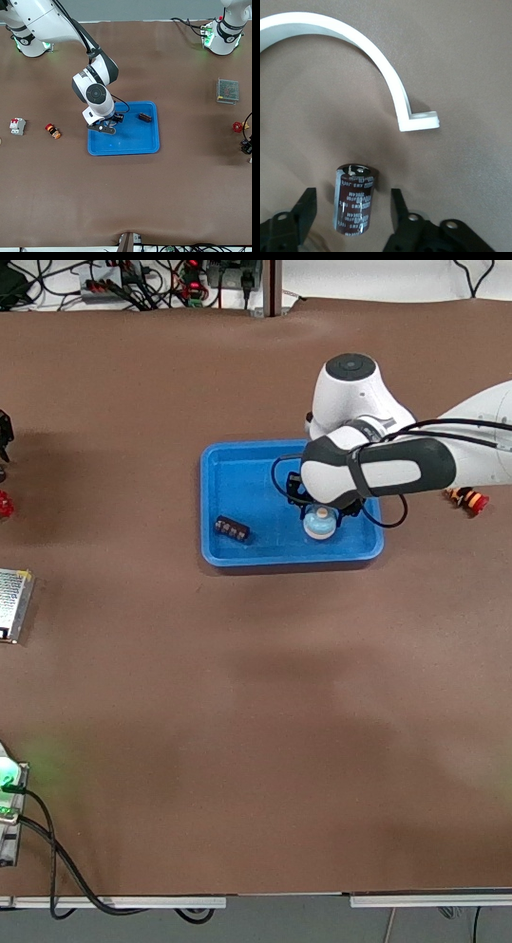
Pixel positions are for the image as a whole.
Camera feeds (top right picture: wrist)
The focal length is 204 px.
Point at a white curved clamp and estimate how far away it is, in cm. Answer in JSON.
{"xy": [301, 32], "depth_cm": 15.3}
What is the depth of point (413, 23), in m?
0.145
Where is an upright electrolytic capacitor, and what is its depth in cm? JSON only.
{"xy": [355, 198], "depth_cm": 14.3}
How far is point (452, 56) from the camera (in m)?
0.145
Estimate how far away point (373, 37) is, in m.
0.151
